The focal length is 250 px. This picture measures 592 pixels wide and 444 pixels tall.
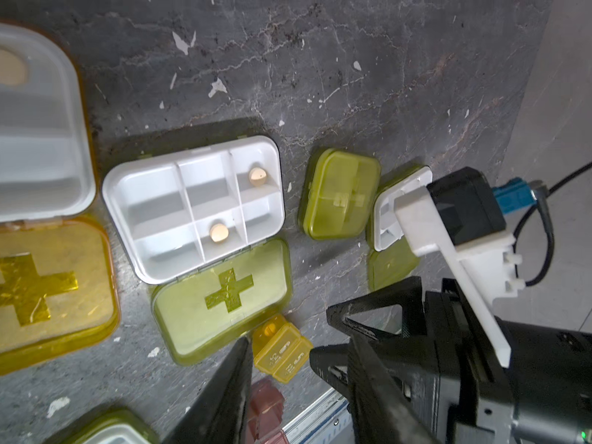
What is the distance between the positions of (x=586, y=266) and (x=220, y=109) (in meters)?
0.63

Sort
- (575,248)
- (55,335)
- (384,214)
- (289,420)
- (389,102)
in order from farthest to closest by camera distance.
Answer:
(575,248) → (289,420) → (384,214) → (389,102) → (55,335)

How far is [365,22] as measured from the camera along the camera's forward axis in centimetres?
17.6

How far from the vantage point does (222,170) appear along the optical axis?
0.459 feet

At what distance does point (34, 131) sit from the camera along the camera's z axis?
103 mm

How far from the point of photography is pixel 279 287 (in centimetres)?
21.5

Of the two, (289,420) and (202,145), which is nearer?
(202,145)

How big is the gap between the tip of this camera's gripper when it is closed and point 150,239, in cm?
9.2

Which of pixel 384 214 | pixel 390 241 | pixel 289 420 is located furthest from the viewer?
pixel 289 420

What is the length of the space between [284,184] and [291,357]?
0.488ft

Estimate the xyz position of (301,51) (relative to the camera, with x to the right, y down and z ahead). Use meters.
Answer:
(0.004, -0.104, 0.157)

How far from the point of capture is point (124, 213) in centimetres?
12.4

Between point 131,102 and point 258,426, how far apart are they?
266 millimetres

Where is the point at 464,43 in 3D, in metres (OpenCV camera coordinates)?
(0.177, -0.176, 0.251)

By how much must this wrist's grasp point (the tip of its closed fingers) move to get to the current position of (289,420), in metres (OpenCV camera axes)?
(-0.009, 0.183, 0.219)

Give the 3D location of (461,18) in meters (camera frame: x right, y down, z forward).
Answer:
(0.163, -0.188, 0.235)

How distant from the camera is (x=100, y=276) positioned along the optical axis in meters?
0.14

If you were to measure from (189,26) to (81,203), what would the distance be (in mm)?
94

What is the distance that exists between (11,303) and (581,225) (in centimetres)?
69.2

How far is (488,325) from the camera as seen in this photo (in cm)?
12.1

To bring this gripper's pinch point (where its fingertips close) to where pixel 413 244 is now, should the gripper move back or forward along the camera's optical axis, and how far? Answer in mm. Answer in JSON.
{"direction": "forward", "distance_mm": 33}

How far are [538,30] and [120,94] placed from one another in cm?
52.3

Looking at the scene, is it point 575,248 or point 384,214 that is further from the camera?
point 575,248

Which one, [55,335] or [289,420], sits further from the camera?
[289,420]

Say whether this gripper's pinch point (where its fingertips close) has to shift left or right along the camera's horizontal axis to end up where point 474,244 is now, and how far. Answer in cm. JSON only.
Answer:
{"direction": "right", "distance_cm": 8.4}

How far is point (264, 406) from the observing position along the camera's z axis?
0.24 meters

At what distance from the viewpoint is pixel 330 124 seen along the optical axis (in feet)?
0.63
